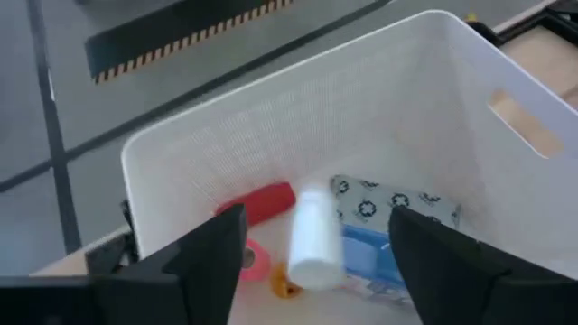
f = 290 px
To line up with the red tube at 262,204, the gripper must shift left.
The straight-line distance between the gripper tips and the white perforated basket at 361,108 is thirty-two centimetres.
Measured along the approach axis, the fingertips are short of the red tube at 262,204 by twenty-eight centimetres.
